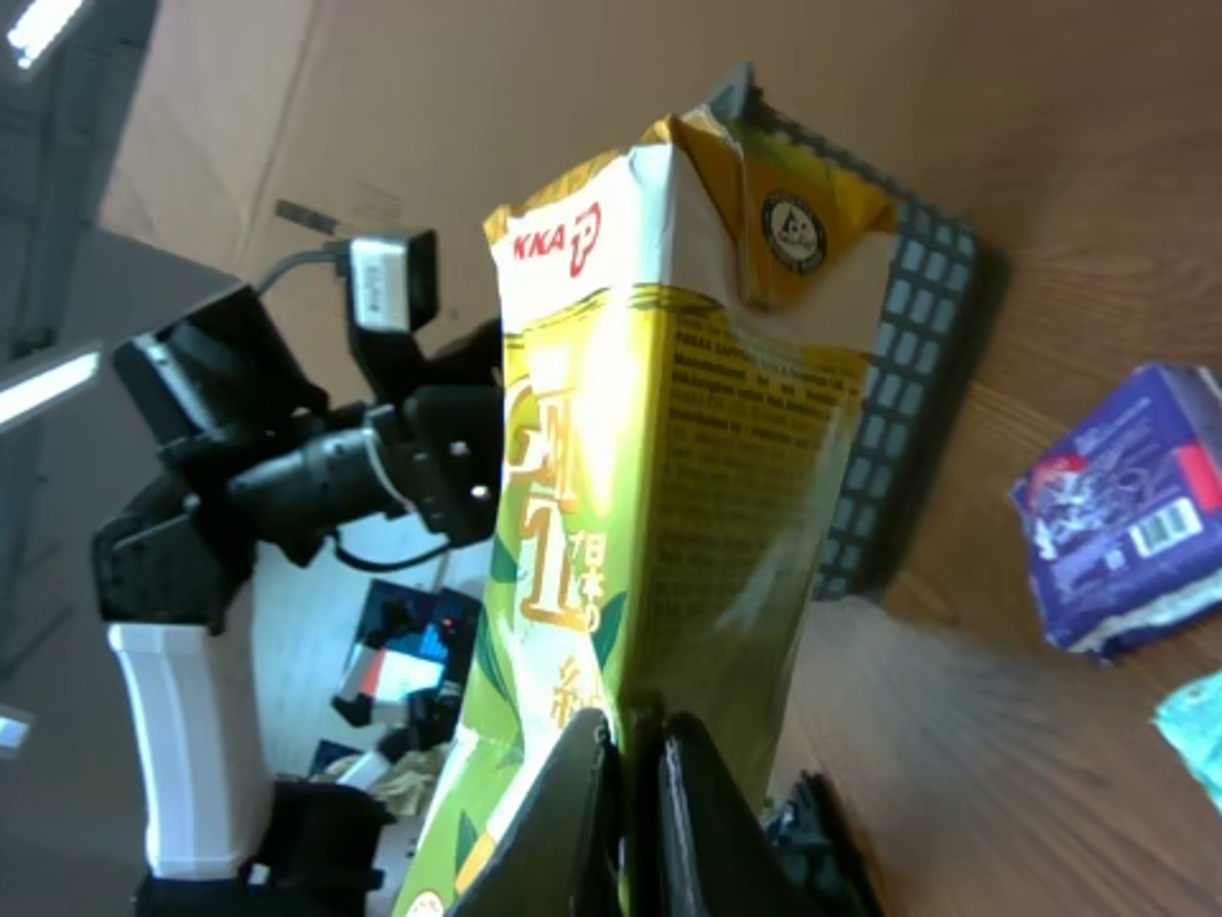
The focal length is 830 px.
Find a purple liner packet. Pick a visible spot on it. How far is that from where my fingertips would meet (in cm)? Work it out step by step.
Where the fingertips would meet: at (632, 757), depth ~ 9.5 cm
Purple liner packet: at (1159, 513), depth ~ 40.9 cm
Ahead = object depth - fingertip depth = 40.9 - 9.5 = 31.4 cm
Right of the fingertips ~ 26.3 cm
Down from the fingertips ~ -0.5 cm
Distance = sqrt(ahead**2 + right**2 + down**2) = sqrt(31.4**2 + 26.3**2 + (-0.5)**2) = 41.0 cm
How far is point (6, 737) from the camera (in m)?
2.790
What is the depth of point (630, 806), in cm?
8.8
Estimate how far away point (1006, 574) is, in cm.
59.0
